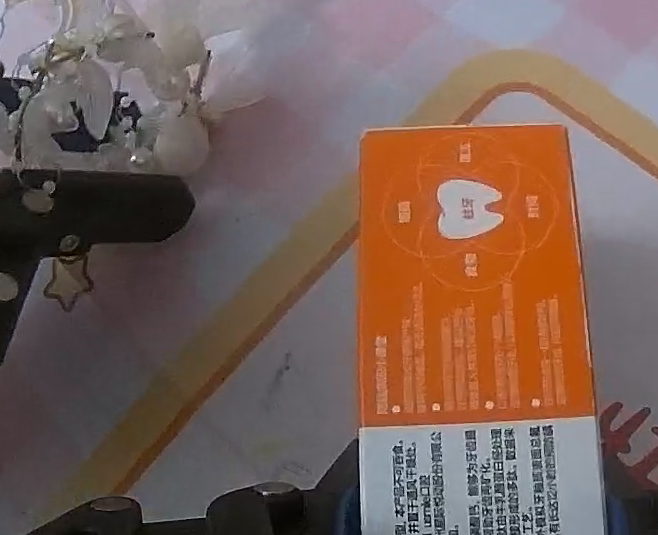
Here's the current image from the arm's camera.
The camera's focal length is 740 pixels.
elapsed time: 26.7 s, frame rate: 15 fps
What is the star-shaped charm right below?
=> A dark, bar-like object
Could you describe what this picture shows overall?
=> An orange and white box with a tooth-shaped design and printed text lies on a patterned cloth with pale pink checks and a yellow and orange band. At the upper left is a cluster of translucent, bead-like decorations beside a dark object, with a small star-shaped charm below. More dark parts, probably belonging to the gripper, show along the bottom edge.
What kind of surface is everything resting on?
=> A patterned cloth with pale pink checks
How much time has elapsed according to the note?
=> The elapsed time is 26.7 s.
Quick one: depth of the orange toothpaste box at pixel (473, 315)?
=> 0.114 m
